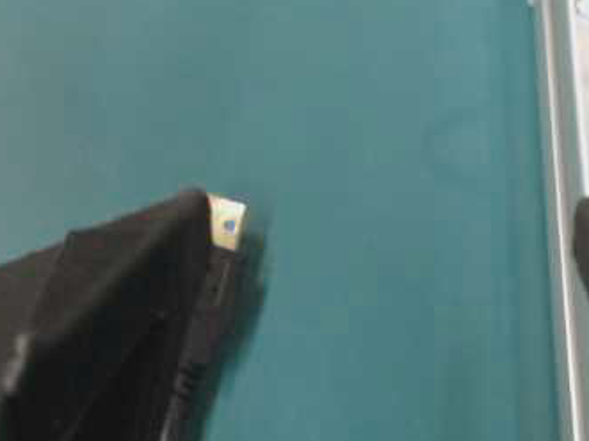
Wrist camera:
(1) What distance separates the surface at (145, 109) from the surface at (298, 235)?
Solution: About 5.0 cm apart.
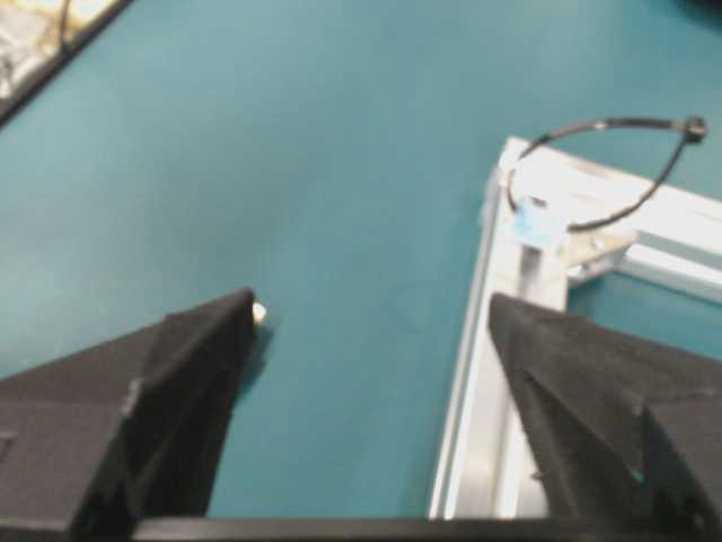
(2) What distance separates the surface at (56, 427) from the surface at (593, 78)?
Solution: About 37.3 cm apart.
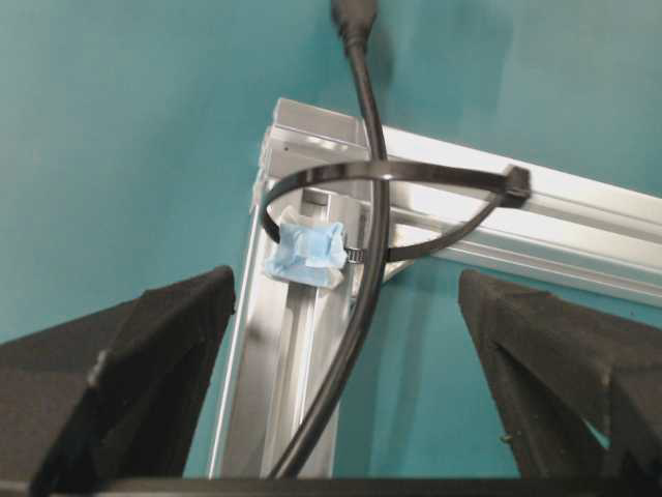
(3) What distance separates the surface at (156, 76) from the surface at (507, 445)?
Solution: About 17.0 cm apart.
